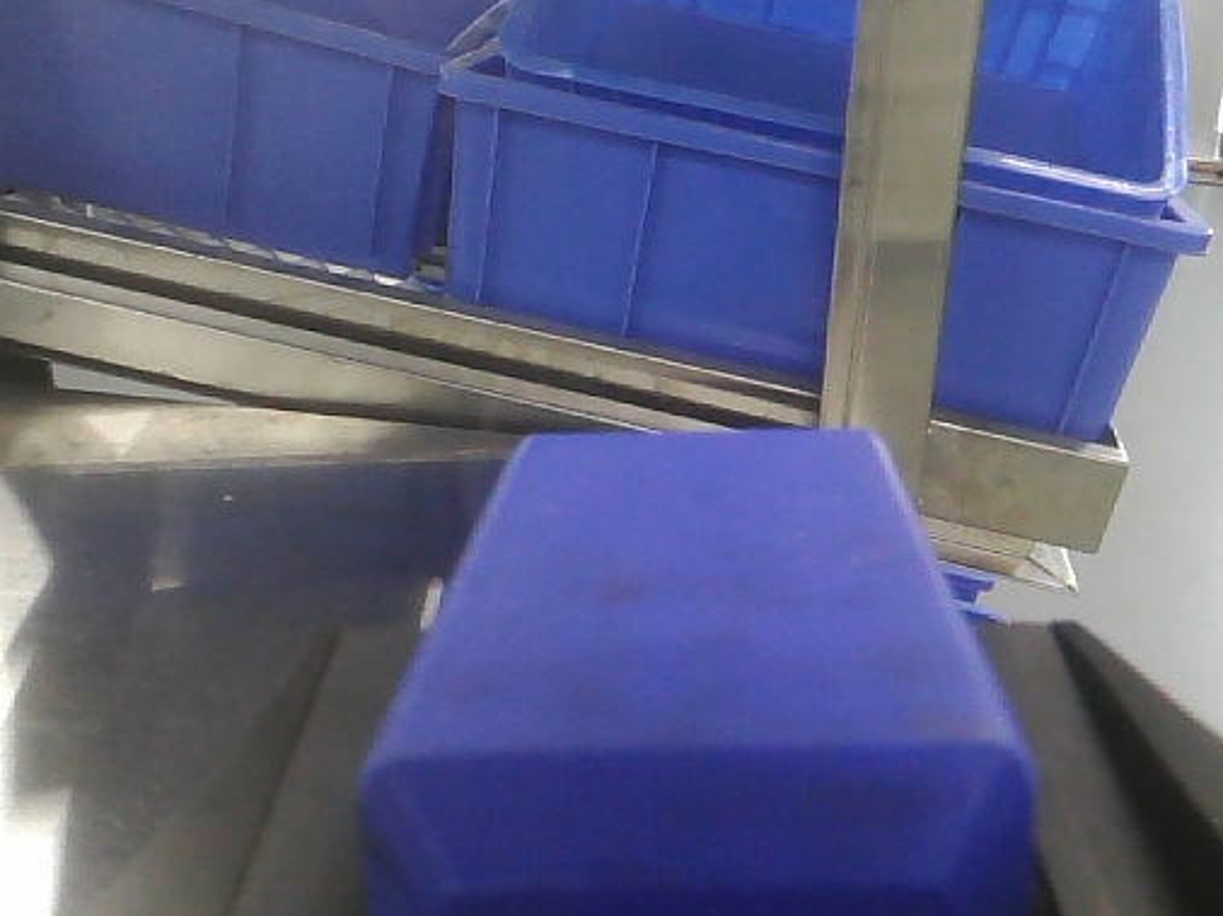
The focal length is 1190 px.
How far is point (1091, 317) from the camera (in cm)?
73.4
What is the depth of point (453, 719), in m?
0.078
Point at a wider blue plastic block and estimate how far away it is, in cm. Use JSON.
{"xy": [699, 757], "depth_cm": 7.4}
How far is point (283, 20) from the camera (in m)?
0.771
